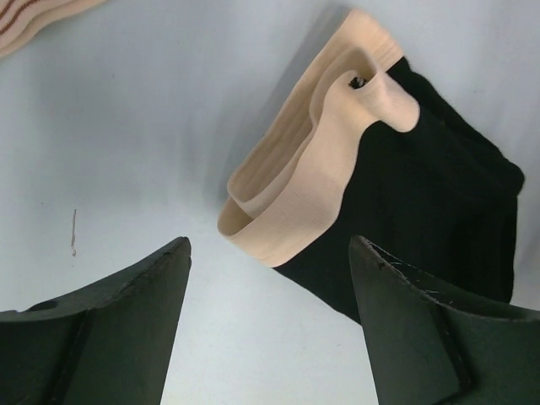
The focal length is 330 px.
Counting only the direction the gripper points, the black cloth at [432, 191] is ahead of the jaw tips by 2 in.
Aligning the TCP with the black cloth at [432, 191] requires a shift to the right.
